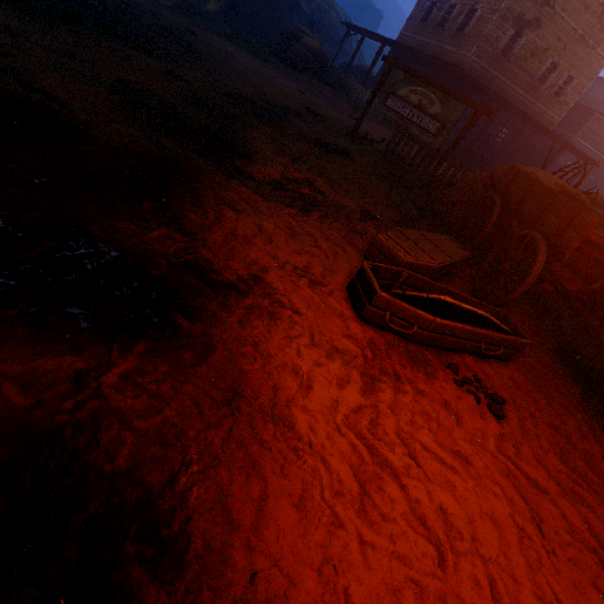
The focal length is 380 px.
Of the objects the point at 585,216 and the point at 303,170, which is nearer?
the point at 585,216

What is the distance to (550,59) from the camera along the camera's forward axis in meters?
23.0

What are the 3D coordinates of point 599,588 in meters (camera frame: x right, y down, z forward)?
(1.79, 1.71, 2.54)

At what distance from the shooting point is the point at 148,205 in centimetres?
321

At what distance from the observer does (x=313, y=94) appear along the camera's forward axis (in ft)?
51.3

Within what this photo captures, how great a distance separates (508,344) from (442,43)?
26.2m

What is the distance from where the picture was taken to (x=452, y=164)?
33.3 feet

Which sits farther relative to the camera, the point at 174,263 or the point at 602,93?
the point at 602,93

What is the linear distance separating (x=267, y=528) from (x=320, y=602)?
1.12 feet

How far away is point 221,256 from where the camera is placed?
10.5 feet

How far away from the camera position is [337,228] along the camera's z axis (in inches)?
197

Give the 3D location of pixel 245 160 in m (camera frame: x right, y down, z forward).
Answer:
(-0.82, -2.05, 5.21)

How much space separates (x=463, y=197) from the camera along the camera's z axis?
7.92 m

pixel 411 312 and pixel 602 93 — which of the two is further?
pixel 602 93

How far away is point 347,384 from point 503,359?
2.40 meters

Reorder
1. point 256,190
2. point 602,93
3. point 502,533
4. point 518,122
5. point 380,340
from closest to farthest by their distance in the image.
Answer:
1. point 502,533
2. point 380,340
3. point 256,190
4. point 518,122
5. point 602,93

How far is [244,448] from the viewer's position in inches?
79.7

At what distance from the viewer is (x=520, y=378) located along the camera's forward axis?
4.20m

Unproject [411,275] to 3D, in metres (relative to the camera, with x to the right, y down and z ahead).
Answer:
(1.14, -0.30, 4.05)

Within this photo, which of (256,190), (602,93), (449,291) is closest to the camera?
(449,291)

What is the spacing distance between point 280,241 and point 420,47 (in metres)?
27.8

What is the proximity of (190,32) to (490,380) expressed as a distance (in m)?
15.2

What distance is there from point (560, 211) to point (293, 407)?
4.51 meters
